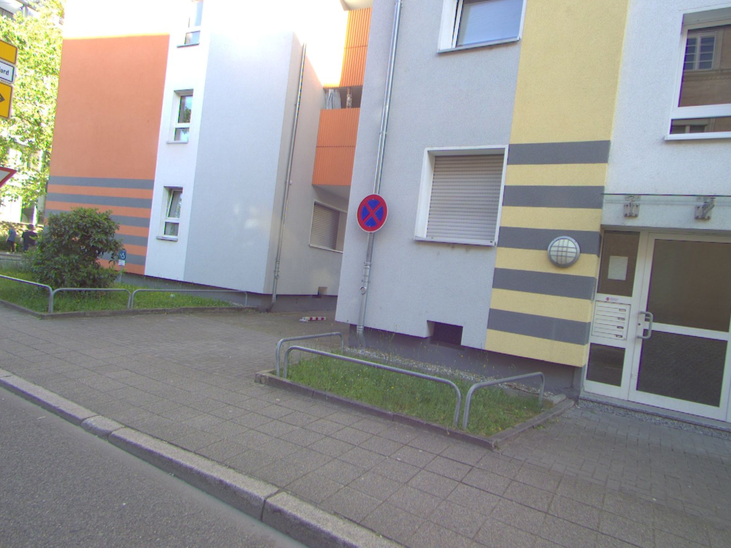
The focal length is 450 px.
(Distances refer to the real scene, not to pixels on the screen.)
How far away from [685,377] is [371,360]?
407cm

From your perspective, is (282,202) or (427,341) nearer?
(427,341)

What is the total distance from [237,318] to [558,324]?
7323 millimetres

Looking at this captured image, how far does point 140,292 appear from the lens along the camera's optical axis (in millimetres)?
11525

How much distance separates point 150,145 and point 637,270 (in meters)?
13.7

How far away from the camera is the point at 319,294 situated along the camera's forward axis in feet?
48.5

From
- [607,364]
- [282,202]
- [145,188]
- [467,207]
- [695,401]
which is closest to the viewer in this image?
[695,401]

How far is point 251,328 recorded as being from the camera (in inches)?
366

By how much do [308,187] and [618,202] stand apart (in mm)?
9158

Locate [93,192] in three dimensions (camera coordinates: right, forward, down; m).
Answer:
(-8.98, 15.19, -2.57)

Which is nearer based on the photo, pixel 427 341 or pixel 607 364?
pixel 607 364

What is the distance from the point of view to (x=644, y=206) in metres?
5.42

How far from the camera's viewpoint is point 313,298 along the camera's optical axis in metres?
14.6

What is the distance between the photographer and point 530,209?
6.09 m

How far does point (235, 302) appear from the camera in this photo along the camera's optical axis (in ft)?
40.9

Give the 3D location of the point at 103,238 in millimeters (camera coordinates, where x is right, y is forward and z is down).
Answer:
(-5284, 9250, -692)

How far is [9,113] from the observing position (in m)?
10.3

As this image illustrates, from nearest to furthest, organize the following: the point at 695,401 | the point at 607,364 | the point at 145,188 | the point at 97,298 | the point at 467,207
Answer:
the point at 695,401 → the point at 607,364 → the point at 467,207 → the point at 97,298 → the point at 145,188

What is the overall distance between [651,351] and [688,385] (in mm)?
531

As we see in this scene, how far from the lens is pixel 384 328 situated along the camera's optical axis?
23.4 ft

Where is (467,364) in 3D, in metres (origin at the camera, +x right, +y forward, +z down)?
(1.49, 6.52, 1.27)

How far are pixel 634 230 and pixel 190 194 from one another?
11.5 metres

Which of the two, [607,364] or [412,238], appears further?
[412,238]
